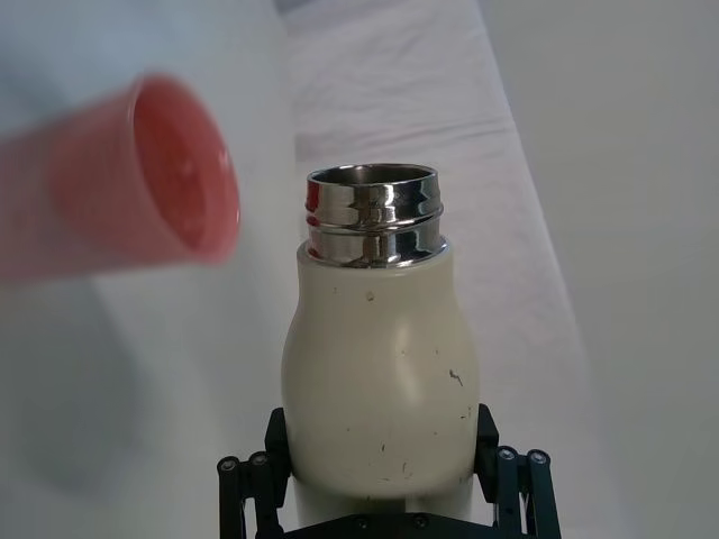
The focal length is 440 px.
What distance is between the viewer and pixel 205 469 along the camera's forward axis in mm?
267

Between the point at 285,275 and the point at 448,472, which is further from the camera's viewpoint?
the point at 285,275

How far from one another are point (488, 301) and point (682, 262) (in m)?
0.453

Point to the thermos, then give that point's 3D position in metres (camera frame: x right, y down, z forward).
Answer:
(376,383), at (0.004, 0.032, 0.132)

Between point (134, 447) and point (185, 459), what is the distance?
4.3cm

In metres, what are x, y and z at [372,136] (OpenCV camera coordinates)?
(0.013, -0.208, 0.654)

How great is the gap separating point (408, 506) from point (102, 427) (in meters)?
0.144

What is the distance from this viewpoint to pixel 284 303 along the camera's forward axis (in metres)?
0.450

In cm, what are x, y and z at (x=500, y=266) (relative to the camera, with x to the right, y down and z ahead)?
(16.9, -1.2, 54.5)

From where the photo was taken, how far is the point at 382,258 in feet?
0.413

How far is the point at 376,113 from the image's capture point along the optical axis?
2.185 ft

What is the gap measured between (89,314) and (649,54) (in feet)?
3.510

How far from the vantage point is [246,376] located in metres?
0.342

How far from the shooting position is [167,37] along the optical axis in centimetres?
32.0

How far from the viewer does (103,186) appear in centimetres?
12.6

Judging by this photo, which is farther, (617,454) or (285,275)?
(617,454)

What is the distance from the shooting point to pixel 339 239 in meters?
0.127

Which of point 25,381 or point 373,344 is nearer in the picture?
point 373,344
